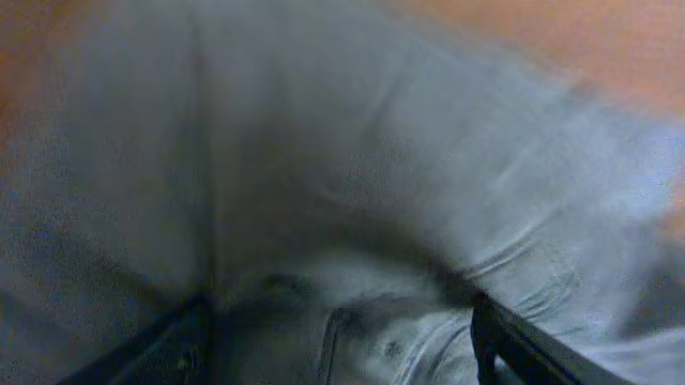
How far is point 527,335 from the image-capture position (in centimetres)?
7.1

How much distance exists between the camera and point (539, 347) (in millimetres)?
67

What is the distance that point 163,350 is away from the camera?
72 millimetres
